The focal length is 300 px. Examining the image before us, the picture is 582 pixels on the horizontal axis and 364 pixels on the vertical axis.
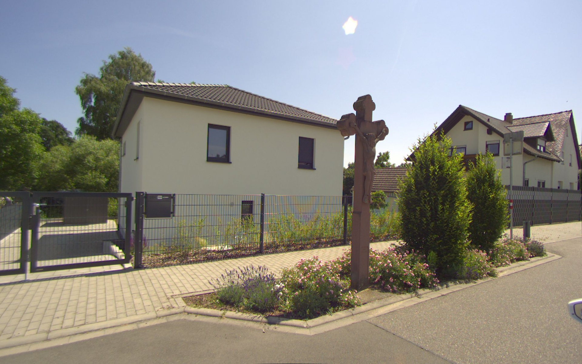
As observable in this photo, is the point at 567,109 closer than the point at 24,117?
No

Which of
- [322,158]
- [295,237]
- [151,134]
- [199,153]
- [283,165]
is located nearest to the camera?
[295,237]

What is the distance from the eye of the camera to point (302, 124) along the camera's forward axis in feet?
44.3

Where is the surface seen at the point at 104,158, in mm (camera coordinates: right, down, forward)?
(-17987, -2353, 28482)

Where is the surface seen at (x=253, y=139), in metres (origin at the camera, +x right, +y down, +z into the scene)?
(-1.62, -1.76, 12.23)

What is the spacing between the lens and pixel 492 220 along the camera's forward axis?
281 inches

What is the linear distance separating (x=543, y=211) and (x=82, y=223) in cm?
2842

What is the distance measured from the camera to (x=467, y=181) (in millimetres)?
7555

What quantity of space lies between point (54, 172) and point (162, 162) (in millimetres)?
25556

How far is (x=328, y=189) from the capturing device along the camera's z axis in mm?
14466

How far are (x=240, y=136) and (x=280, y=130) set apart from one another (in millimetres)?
1919

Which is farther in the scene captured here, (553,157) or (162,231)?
(553,157)

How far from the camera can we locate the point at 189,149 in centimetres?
1080

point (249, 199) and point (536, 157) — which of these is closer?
point (249, 199)

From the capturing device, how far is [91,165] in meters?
27.9

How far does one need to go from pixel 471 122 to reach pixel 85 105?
139ft

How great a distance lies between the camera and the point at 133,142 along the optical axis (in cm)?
1173

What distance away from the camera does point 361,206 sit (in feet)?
15.1

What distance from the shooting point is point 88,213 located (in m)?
21.2

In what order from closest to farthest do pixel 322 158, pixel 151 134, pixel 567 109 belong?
1. pixel 151 134
2. pixel 322 158
3. pixel 567 109

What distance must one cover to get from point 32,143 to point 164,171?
2443cm

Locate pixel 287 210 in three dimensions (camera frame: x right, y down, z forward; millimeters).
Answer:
(-245, 1098, 13203)

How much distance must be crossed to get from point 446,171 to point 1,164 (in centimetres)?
3564
